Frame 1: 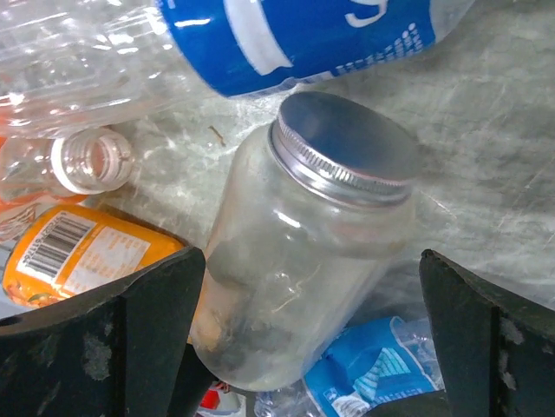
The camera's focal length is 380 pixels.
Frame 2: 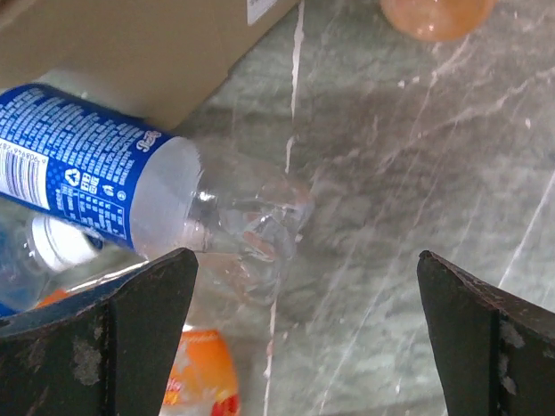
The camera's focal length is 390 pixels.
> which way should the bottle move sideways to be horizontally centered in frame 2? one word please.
right
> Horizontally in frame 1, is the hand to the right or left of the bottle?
right
